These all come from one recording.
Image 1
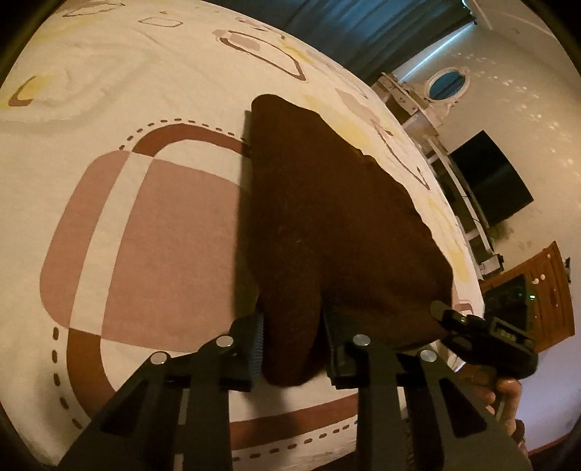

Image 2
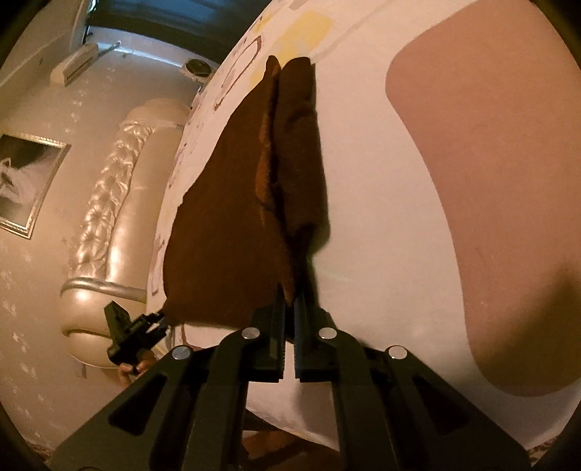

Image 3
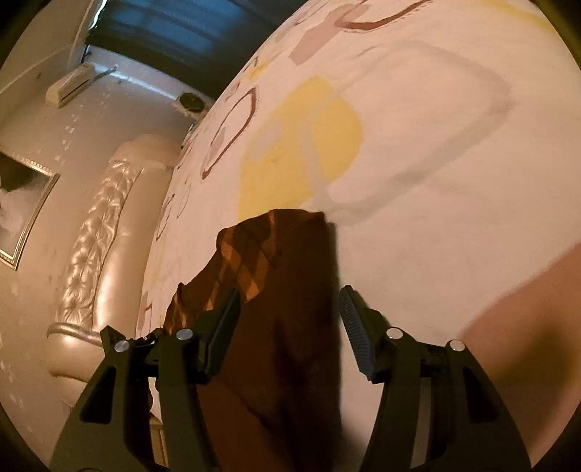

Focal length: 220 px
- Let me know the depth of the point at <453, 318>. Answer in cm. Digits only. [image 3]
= 6.5
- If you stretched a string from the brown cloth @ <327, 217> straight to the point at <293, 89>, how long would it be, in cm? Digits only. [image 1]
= 32.6
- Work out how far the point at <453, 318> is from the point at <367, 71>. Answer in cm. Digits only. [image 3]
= 19.6
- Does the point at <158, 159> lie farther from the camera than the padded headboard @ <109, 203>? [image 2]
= yes
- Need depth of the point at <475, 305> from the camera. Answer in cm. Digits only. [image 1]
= 46.4
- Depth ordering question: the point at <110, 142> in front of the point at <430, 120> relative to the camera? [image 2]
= no
